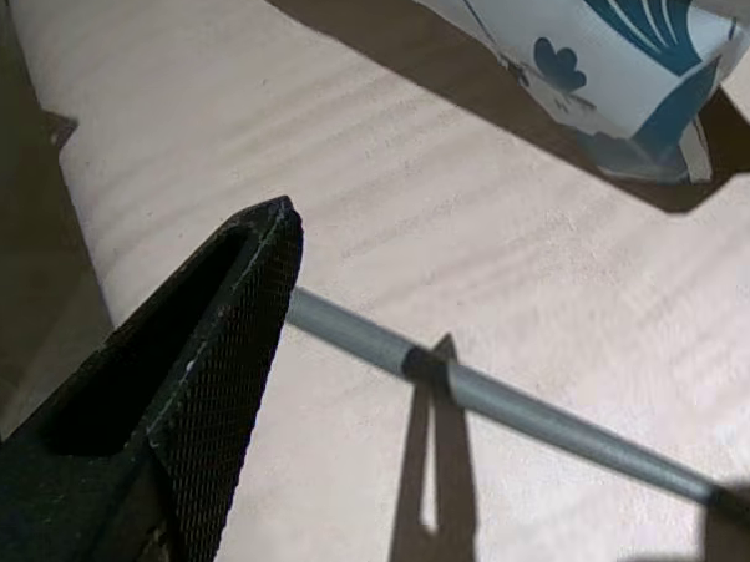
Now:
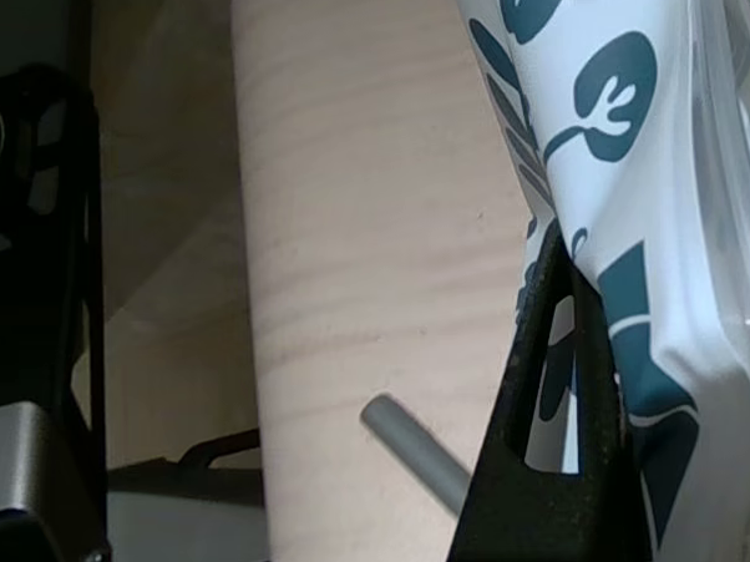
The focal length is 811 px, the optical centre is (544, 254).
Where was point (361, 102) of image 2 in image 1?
[138, 22]
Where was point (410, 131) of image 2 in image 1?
[188, 32]
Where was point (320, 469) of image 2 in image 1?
hidden
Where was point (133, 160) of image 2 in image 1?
out of view
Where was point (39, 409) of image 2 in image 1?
out of view
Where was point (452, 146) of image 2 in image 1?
[230, 34]
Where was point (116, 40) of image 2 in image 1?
out of view
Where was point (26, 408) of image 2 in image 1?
out of view
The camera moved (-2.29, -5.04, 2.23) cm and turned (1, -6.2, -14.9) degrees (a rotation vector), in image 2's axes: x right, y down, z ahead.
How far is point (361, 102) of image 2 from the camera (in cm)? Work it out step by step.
Same point in image 1: (138, 22)
Lens distortion: small
With the camera's turn undone = (138, 22) rotated by (-1, 6.2, 14.9) degrees = (310, -34)
Parallax in y = -34 - 102 = -136 px
Pixels from centre = -34 - 254 = -288 px
Depth = (focal length * move down - pixels from centre * move ahead) / parallax = (811 * (-5.04) - (-288) * 2.23) / (-136) = (-4087.44 - (-642.24)) / (-136) = -3445.2 / (-136) = 25.3 cm
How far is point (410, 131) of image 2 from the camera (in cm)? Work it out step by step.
Same point in image 1: (188, 32)
Lens distortion: small
With the camera's turn undone = (188, 32) rotated by (-1, 6.2, 14.9) degrees = (352, -15)
Parallax in y = -15 - 131 = -146 px
Pixels from centre = -15 - 254 = -269 px
Depth = (focal length * move down - pixels from centre * move ahead) / parallax = (811 * (-5.04) - (-269) * 2.23) / (-146) = (-4087.44 - (-599.87)) / (-146) = -3487.57 / (-146) = 23.9 cm
